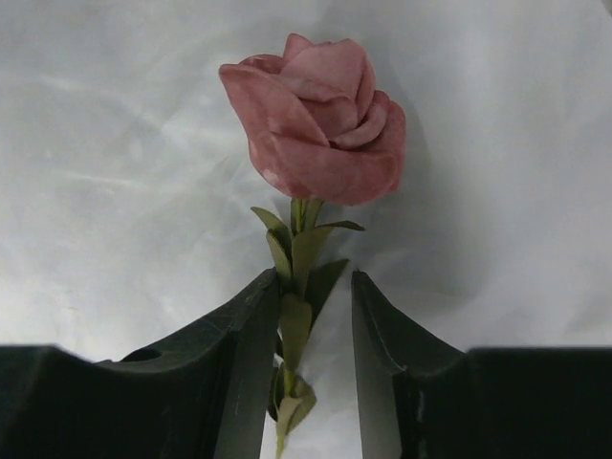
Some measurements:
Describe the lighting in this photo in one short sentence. The scene is dimly lit, with soft shadows on the surface.
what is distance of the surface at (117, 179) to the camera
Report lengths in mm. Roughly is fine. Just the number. 143
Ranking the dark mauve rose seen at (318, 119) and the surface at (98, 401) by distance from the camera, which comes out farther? dark mauve rose seen at (318, 119)
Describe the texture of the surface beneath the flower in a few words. Slightly wrinkled, with faint sheen
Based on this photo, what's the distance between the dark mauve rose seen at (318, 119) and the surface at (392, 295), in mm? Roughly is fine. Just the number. 76
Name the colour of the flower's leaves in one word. Green
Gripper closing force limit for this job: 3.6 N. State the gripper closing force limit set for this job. 3.6 N
